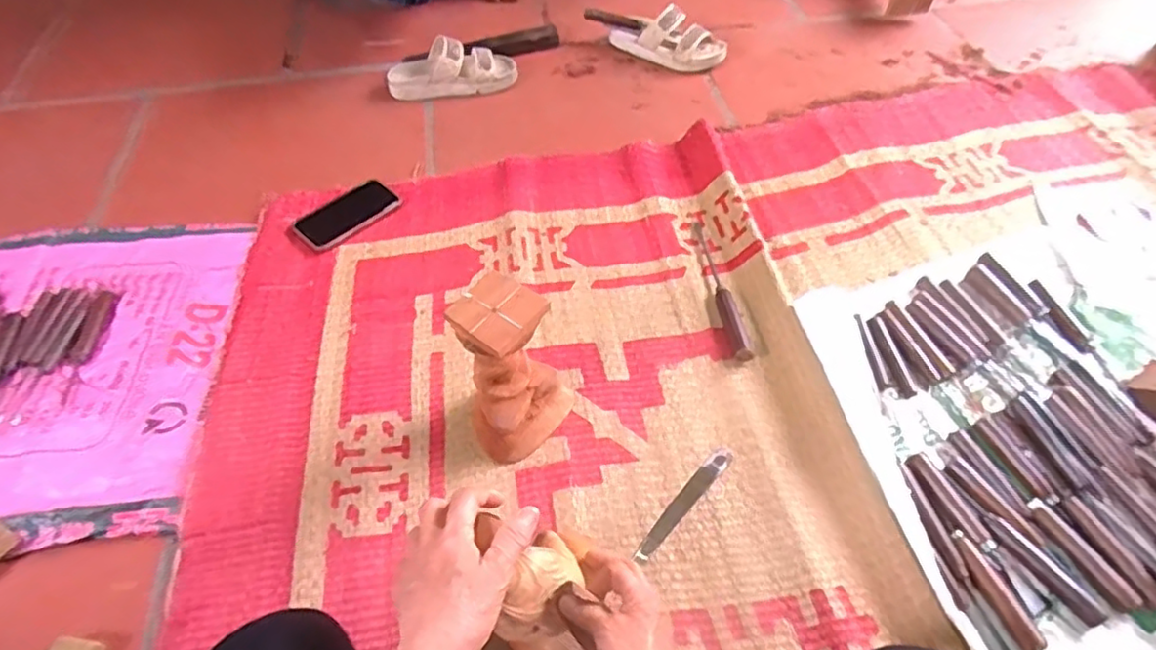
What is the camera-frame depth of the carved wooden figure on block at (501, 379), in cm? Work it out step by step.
Edges: (484, 273), (534, 452)
True size across the view ~ 20.1 cm
Size in the image = sqrt((534 - 484)**2 + (452 - 273)**2) = 186 px
Focal length ~ 640 px
Distance from the camera = focal length * true size / size in the image = 640 * 20.1 / 186 = 69.2 cm
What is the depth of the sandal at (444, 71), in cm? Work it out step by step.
Edges: (385, 77), (517, 65)
True size across the view ~ 23.8 cm
Size in the image = sqrt((517 - 385)**2 + (77 - 65)**2) = 133 px
Distance from the camera = focal length * true size / size in the image = 640 * 23.8 / 133 = 114.5 cm
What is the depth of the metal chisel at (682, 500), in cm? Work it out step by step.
Edges: (728, 450), (634, 561)
True size across the view ~ 15.6 cm
Size in the image = sqrt((728 - 634)**2 + (561 - 450)**2) = 145 px
Distance from the camera = focal length * true size / size in the image = 640 * 15.6 / 145 = 68.9 cm
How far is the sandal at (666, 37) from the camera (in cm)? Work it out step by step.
Edges: (610, 28), (714, 68)
True size across the view ~ 20.6 cm
Size in the image = sqrt((714 - 610)**2 + (68 - 28)**2) = 111 px
Distance from the camera = focal length * true size / size in the image = 640 * 20.6 / 111 = 118.8 cm
